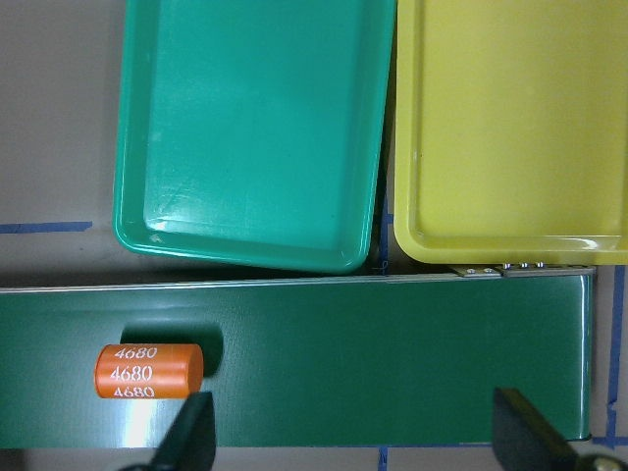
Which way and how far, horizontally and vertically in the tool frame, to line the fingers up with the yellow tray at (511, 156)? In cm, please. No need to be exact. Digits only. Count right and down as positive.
(18, -10)
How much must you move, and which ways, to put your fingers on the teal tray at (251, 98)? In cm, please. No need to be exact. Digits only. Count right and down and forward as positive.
(-8, -16, 31)
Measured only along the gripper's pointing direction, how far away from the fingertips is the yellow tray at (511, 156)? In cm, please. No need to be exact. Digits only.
30
